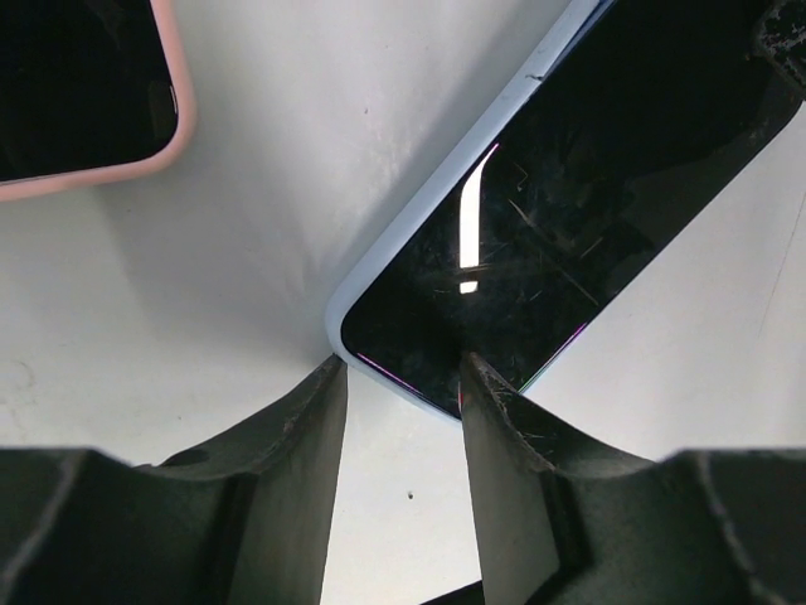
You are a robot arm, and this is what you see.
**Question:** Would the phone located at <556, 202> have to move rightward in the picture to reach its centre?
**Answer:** no

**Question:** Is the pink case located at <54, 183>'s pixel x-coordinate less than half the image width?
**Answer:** yes

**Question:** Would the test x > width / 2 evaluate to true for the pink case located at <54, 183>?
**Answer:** no

